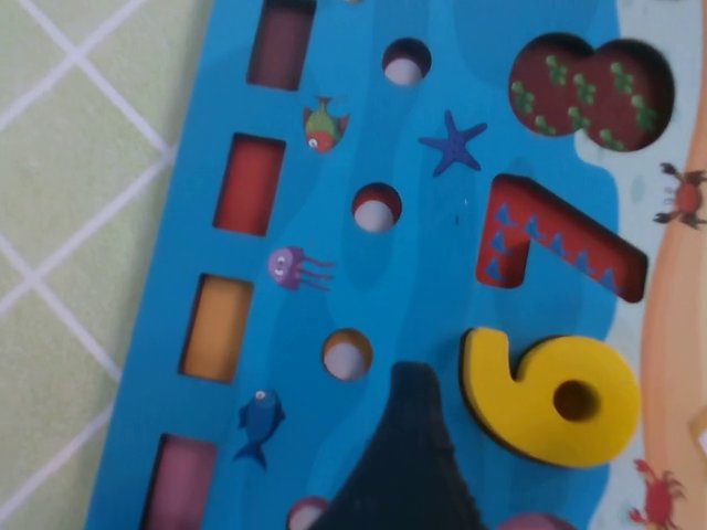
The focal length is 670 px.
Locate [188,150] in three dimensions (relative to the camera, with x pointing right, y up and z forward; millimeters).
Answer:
(-43, 31, 174)

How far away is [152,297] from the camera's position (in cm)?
16.8

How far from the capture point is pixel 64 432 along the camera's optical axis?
0.578 feet

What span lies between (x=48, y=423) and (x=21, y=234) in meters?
0.053

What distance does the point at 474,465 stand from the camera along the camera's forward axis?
0.076m

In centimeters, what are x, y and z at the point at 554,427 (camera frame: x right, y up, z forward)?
(4.4, -3.4, 14.9)

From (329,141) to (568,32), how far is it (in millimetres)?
66

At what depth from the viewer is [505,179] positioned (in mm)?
167

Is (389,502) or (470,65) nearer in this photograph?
(389,502)

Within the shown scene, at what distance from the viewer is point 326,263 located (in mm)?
165

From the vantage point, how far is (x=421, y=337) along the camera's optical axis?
160 millimetres

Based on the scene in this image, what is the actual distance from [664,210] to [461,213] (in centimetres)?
4.8

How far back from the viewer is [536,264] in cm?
16.0

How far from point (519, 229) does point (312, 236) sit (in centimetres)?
5.1

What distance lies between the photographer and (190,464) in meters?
0.163

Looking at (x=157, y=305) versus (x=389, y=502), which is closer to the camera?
(x=389, y=502)

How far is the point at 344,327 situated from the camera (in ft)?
0.531

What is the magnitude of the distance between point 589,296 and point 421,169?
50 millimetres

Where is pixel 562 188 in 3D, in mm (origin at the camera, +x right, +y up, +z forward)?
(50, 20, 162)

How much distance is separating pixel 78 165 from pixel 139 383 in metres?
0.067

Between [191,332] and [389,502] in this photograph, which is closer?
[389,502]
